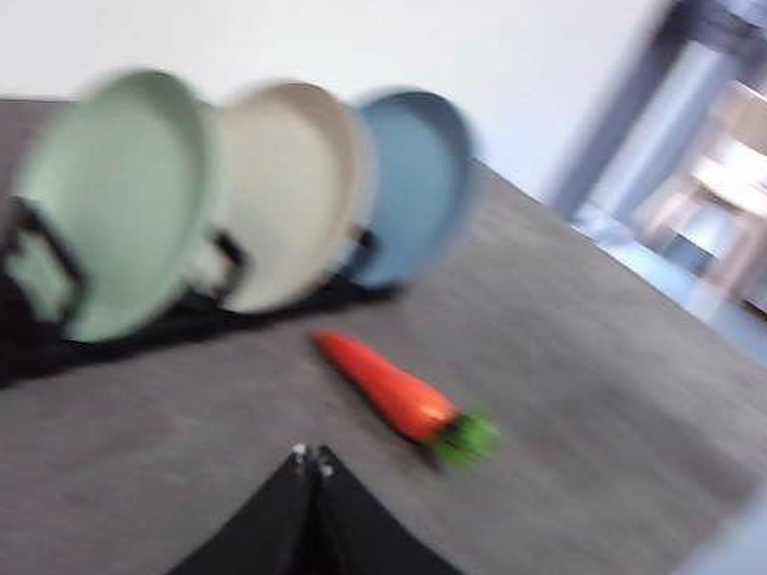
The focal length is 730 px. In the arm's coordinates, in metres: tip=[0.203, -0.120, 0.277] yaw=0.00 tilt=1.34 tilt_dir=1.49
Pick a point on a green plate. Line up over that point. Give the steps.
Green plate: pixel (117, 204)
Spot straight below the gripper: below the picture
Error right in the picture: about -0.094 m
Error up in the picture: about 0.400 m
Picture right, in the arm's axes = (cos(yaw), sin(yaw)) = (cos(0.00), sin(0.00)) = (1.000, 0.000)
Picture up, in the arm's axes = (-sin(yaw), cos(yaw)) = (0.000, 1.000)
Move = error right * picture right + error up * picture up = -0.094 * (1.000, 0.000) + 0.400 * (0.000, 1.000) = (-0.094, 0.400) m
New position = tip + move = (0.203, -0.120) + (-0.094, 0.400) = (0.109, 0.280) m
Length of the move = sqrt((-0.094)^2 + 0.400^2) = 0.411 m
Lined up before the move (within 0.02 m)? 0.411 >= 0.02, so no
